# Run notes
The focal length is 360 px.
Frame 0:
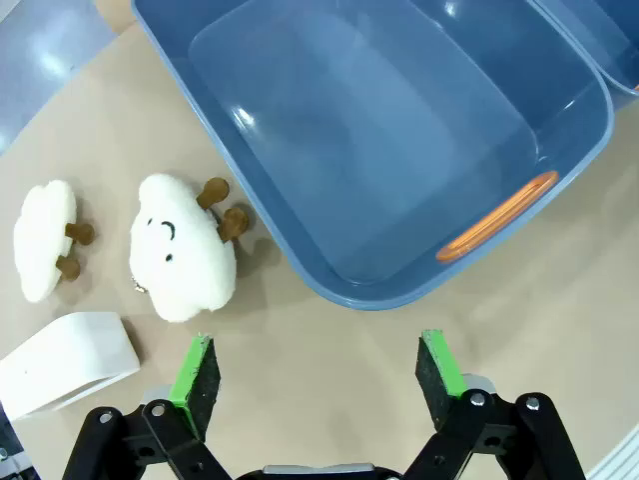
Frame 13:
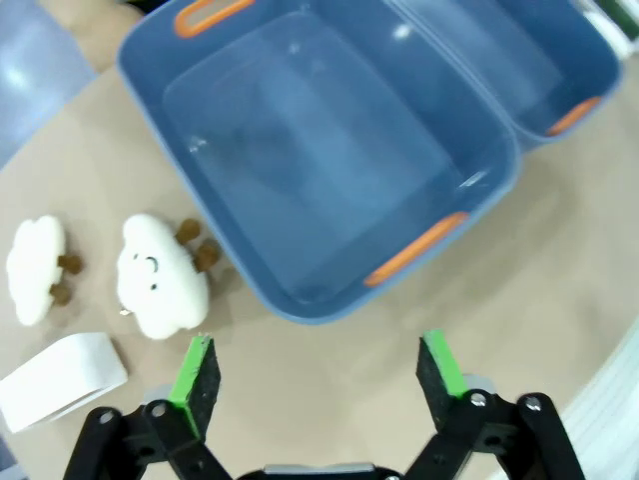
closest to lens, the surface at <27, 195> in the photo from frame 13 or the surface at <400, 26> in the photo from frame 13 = surface at <400, 26> in the photo from frame 13
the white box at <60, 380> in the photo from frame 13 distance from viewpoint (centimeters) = 21
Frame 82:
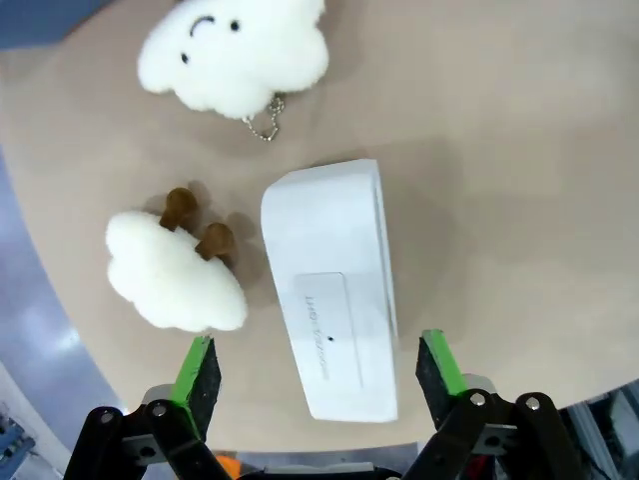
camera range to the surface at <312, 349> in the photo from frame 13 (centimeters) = 29
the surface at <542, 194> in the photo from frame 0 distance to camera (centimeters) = 15
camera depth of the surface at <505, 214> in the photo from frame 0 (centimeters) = 16
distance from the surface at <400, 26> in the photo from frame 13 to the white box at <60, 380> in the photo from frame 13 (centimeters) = 38
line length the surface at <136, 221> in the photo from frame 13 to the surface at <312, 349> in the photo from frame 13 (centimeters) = 18
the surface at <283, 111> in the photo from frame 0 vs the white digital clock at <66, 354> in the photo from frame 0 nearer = white digital clock at <66, 354> in the photo from frame 0
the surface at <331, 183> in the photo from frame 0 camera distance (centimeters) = 24
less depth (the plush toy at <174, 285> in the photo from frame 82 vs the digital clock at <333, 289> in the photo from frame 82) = digital clock
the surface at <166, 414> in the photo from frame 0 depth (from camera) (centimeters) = 9
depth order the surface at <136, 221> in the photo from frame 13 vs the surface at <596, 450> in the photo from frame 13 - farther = surface at <596, 450> in the photo from frame 13
